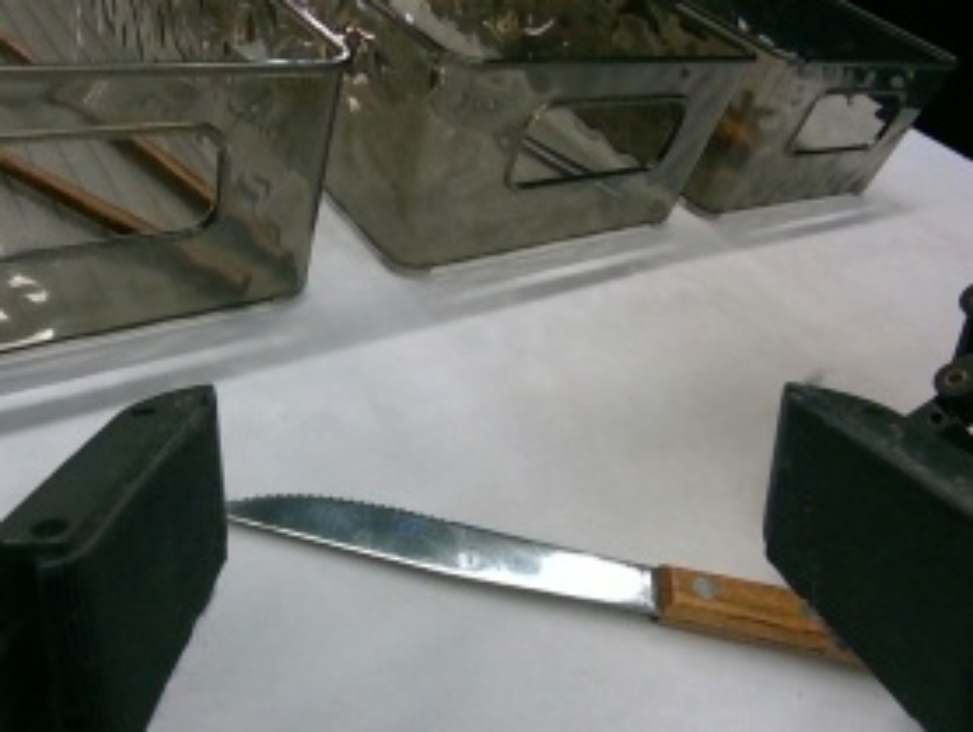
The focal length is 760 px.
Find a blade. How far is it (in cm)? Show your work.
Position in the image: (390, 534)
Endpoints: (244, 500), (653, 596)
Span in the image = √((653 − 244)² + (596 − 500)²) = 420 px
Actual span ≈ 10.1 cm
Distance from the camera = focal length × actual span / span in the image = 760 × 10.1 / 420 = 18.3 cm
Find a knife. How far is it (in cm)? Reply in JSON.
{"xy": [698, 600], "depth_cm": 17.9}
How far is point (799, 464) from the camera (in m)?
0.091
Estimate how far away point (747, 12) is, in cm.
46.7
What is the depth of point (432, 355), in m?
0.237
